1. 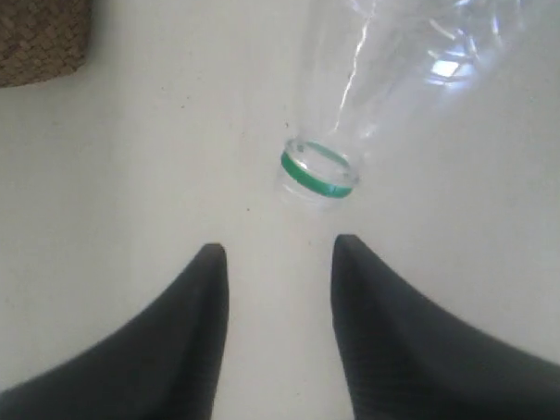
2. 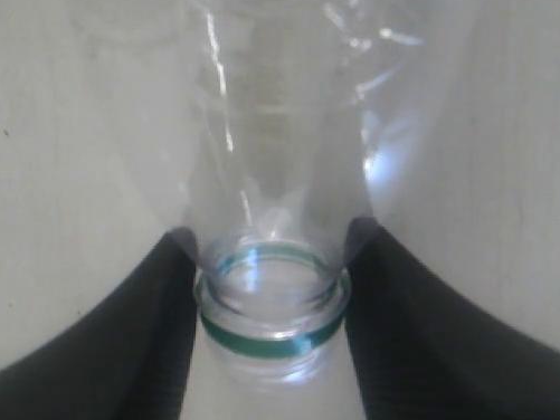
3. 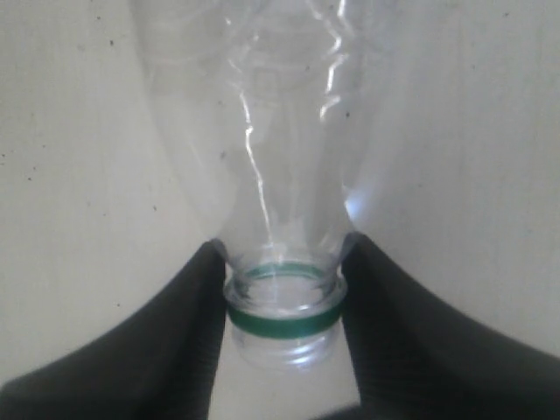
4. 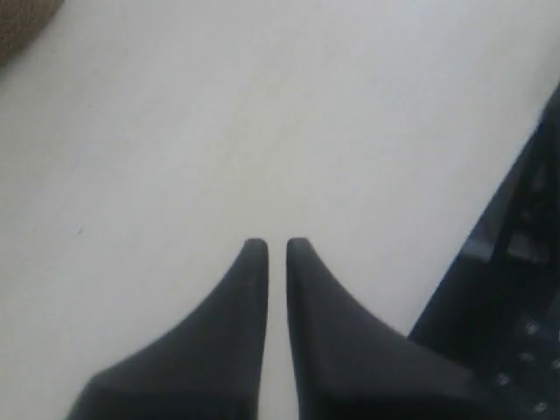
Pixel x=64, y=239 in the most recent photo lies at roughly 39cm from the camera.
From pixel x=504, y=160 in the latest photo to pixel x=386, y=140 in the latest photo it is 13cm.
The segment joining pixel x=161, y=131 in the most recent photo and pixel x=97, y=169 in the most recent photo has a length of 7cm.
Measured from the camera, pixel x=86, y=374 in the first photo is 7cm away.
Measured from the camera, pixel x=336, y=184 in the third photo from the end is 14cm away.
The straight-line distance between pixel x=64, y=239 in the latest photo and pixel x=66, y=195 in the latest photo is 4cm.
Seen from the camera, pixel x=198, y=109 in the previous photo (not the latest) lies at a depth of 15cm.
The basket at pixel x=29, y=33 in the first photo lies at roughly 23cm from the camera.
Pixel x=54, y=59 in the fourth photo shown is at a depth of 43cm.
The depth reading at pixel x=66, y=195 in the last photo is 40cm.
